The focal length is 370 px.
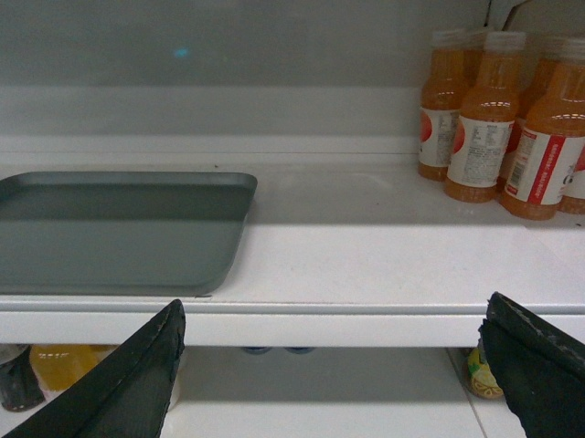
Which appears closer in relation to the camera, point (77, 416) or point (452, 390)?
point (77, 416)

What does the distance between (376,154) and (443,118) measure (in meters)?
0.135

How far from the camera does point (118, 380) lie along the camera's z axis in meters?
0.069

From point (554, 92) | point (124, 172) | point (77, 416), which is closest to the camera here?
point (77, 416)

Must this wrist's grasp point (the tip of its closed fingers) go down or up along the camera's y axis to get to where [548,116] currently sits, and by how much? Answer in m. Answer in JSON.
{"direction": "up", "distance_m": 0.142}

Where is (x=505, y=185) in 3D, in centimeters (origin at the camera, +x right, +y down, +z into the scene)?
(26.4, -5.0, 46.3)

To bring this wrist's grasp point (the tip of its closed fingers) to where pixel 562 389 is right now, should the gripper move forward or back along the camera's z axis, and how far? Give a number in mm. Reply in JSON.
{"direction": "back", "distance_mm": 28}

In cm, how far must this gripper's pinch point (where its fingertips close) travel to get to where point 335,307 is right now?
21.0

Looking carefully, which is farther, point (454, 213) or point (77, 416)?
point (454, 213)

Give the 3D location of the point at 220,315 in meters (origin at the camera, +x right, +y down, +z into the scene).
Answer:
(-0.064, 0.074, 0.297)

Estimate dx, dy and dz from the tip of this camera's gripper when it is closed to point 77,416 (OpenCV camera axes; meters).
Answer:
(-0.047, 0.010, -0.040)

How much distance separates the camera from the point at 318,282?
0.333 m

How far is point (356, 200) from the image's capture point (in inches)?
19.23

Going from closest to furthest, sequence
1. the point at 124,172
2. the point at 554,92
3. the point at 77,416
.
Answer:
1. the point at 77,416
2. the point at 554,92
3. the point at 124,172

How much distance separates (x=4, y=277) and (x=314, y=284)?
0.943 feet

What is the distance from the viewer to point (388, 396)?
1.842 ft

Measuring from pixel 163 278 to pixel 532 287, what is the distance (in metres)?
0.335

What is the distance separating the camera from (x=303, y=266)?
0.353 m

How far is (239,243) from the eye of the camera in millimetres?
389

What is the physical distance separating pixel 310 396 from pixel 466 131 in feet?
1.442

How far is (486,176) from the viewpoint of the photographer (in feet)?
1.487

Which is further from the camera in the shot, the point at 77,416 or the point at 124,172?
the point at 124,172

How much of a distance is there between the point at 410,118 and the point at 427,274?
314 mm

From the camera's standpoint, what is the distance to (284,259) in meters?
0.364

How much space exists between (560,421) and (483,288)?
275 mm

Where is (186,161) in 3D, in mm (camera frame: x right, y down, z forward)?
(-185, -104, 601)

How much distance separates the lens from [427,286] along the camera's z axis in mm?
328
